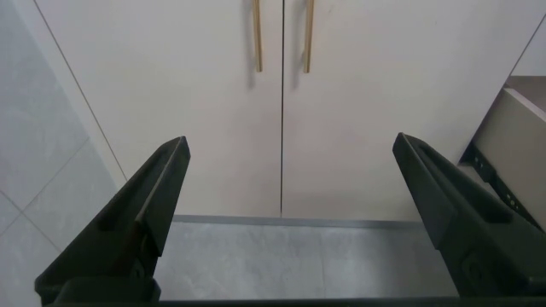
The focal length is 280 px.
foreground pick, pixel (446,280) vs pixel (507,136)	Pixel (507,136).
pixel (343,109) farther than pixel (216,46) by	7.5cm.
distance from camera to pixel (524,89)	51.0cm.
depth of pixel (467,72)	48.6cm.
